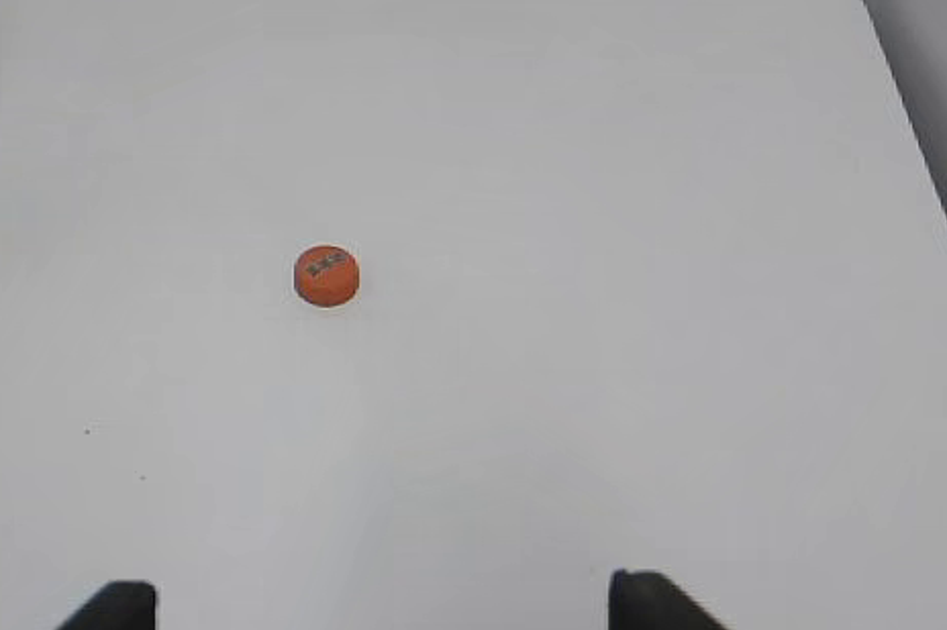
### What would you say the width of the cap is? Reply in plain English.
It's about 29 mm across.

